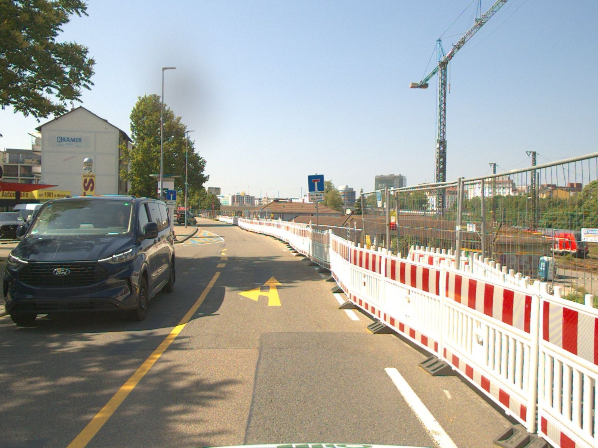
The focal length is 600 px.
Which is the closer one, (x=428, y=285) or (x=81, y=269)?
(x=428, y=285)

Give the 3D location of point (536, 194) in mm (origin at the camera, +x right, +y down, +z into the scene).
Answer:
(2062, -246, 5266)

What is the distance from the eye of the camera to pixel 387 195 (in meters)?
10.8

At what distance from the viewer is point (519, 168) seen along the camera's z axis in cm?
567

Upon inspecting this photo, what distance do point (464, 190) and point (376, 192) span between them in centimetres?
469

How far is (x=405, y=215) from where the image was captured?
10.0m

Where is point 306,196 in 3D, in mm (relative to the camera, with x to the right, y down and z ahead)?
(268, -987, 22523)

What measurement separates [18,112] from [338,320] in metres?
15.4

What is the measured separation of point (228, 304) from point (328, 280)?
13.7 feet

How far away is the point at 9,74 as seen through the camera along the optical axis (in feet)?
59.3

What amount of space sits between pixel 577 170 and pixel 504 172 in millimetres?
1509

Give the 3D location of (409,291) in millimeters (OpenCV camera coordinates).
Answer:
(1370, 791, 7475)

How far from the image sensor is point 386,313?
842 centimetres

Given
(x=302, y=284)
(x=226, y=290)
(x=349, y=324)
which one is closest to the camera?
(x=349, y=324)

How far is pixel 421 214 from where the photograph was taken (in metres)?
8.96

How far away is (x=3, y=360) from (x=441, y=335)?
4.88 metres

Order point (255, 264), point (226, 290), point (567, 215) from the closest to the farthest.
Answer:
1. point (567, 215)
2. point (226, 290)
3. point (255, 264)

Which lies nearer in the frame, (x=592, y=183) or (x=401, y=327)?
(x=592, y=183)

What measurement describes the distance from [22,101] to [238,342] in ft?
50.2

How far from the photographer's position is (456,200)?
25.0 feet

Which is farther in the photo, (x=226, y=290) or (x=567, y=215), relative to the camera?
(x=226, y=290)

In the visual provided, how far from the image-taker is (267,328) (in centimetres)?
858

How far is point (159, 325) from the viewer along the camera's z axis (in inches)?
349
